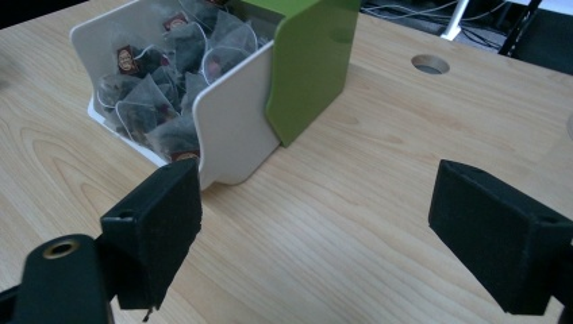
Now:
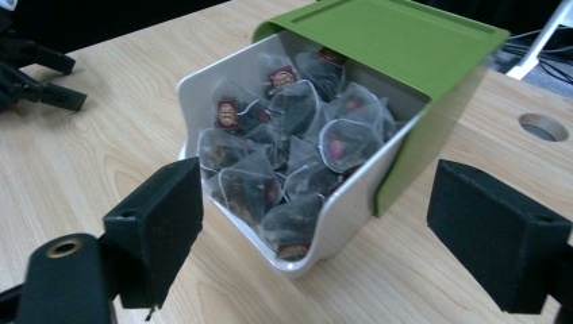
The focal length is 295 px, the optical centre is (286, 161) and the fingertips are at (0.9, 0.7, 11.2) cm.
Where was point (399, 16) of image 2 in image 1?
out of view
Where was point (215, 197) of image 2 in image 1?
[120, 132]
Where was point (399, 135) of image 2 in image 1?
[264, 49]
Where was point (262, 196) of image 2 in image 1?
[156, 119]
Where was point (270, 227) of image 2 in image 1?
[163, 140]
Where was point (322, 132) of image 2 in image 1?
[203, 60]
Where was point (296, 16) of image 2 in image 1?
out of view
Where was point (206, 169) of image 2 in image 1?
[107, 107]
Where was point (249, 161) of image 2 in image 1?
[141, 90]
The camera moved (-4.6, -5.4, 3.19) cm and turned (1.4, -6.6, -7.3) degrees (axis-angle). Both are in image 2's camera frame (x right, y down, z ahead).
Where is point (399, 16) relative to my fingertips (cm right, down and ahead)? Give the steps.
Match in image 1: out of view, so can't triangulate
Estimated depth ≈ 24.7 cm
Right of the camera ≈ 9.6 cm
Down from the camera ≈ -12.3 cm
From the fingertips = (right, down, depth) - fingertips = (9.6, -12.3, 24.7) - (0.9, 0.7, 11.2) = (8.7, -13.0, 13.5) cm
Between the fingers? no
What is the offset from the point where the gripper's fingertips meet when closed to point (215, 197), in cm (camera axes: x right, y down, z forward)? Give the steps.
Match in image 1: (120, 132)
Lens distortion: small
With the camera's turn undone = (120, 132) rotated by (-1.4, 6.6, 7.3) degrees = (167, 123)
Parallax in y = 123 - 197 = -74 px
Pixels from centre = 123 - 161 = -38 px
Depth = (focal length · move down - pixels from centre · move ahead) / parallax = (295 · (-5.4) - (-38) · 3.19) / (-74) = (-1593 - (-121.22)) / (-74) = -1471.78 / (-74) = 19.9 cm
Right of the camera = (x - centre x) · depth / focal length = (215 - 286) · 19.9 / 295 = -4.8 cm
Down from the camera = (y - centre y) · depth / focal length = (197 - 161) · 19.9 / 295 = 2.4 cm
From the fingertips = (right, down, depth) - fingertips = (-4.8, 2.4, 19.9) - (0.9, 0.7, 11.2) = (-5.7, 1.7, 8.7) cm
Between the fingers? no
